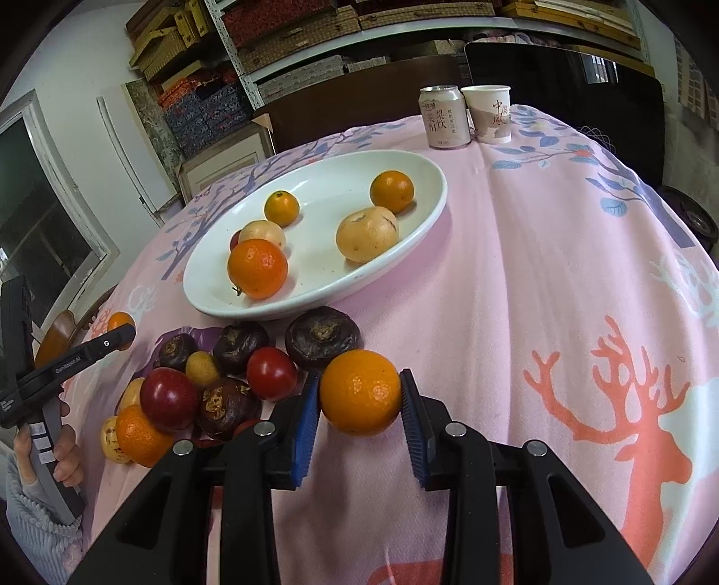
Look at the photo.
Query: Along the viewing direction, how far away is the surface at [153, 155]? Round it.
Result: Its depth is about 103 centimeters.
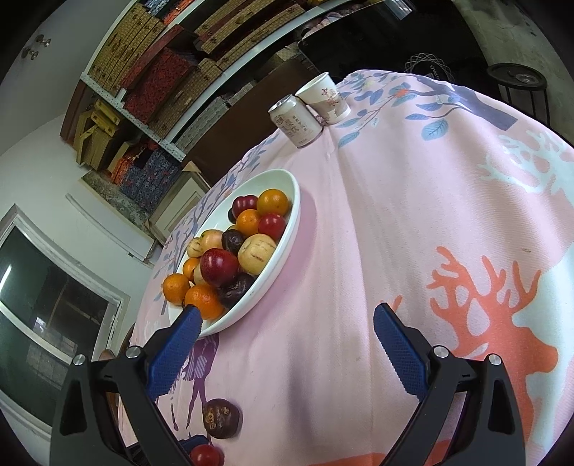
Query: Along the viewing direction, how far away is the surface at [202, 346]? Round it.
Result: Its depth is about 24 centimeters.
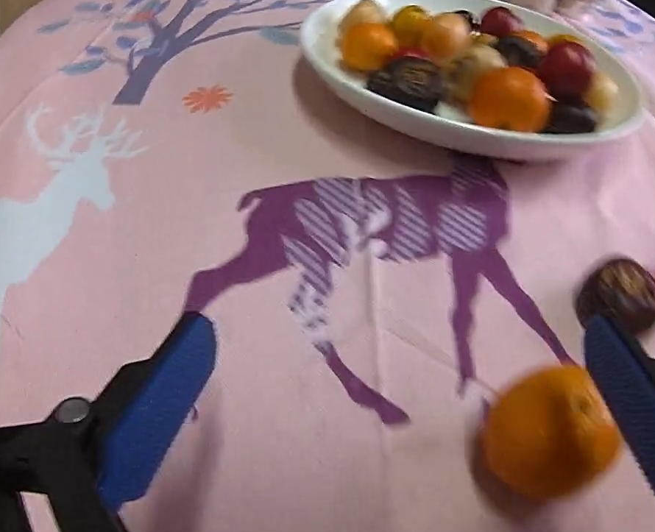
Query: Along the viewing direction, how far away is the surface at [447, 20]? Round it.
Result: Its depth is about 28 centimeters.
